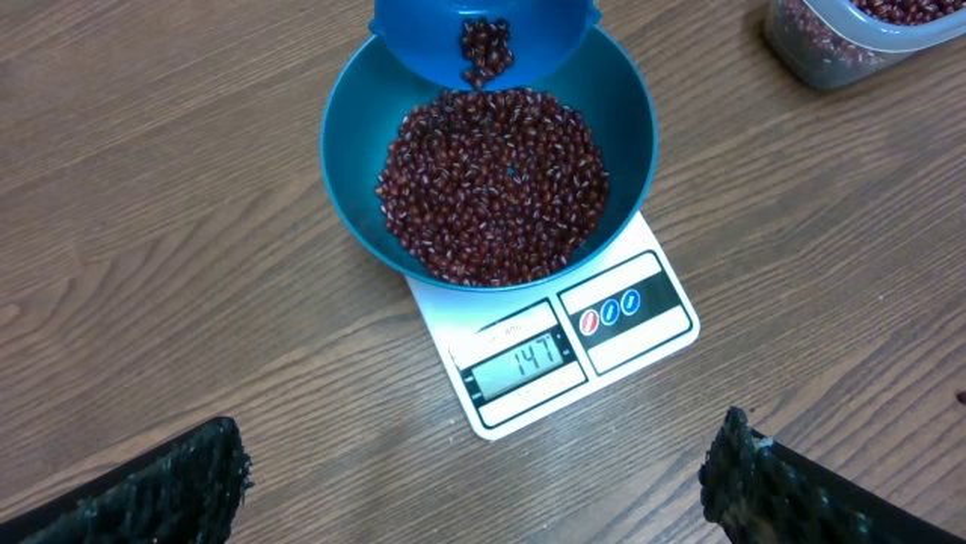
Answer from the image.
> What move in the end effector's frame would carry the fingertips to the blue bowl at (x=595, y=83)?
2.5 inches right / 1.8 inches up / 8.9 inches forward
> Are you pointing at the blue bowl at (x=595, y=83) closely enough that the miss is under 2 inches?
no
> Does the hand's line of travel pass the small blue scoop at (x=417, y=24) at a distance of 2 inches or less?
no
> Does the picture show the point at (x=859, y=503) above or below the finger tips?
below
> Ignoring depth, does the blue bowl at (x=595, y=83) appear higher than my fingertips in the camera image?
yes
